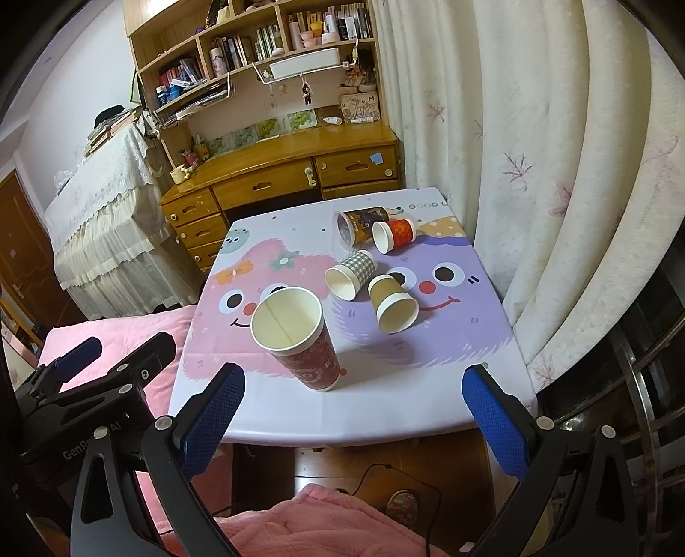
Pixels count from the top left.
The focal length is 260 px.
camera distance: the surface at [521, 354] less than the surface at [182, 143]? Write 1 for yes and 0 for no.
1
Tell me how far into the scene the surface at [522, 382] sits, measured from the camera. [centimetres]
Approximately 36.9 centimeters
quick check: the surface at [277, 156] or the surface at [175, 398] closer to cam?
The surface at [175, 398]
